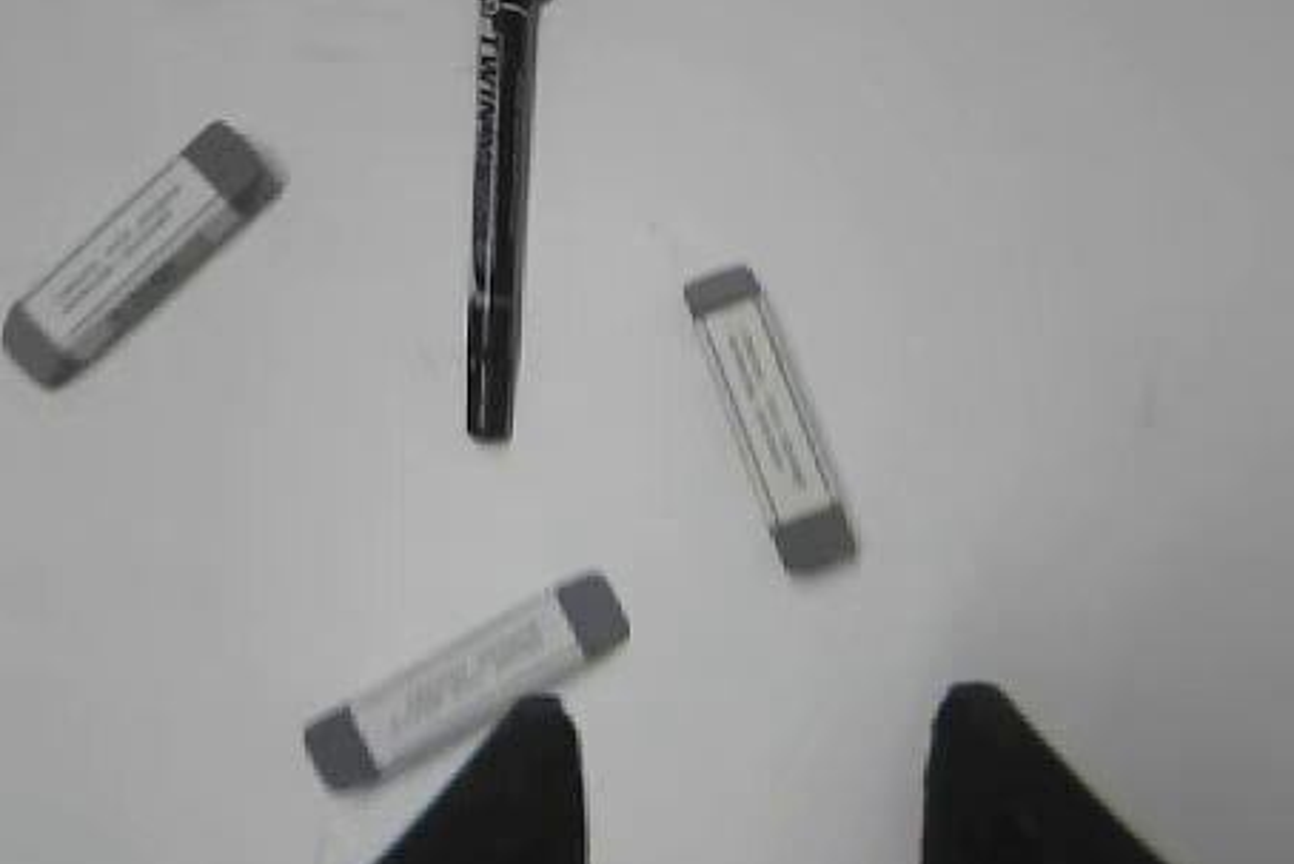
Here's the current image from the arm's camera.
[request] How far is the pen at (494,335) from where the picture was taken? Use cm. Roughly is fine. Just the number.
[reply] 28
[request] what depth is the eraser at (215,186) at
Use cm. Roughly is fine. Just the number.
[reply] 28
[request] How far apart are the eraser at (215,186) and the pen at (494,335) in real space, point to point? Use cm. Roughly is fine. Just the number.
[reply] 6
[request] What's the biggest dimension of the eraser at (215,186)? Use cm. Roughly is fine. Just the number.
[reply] 6
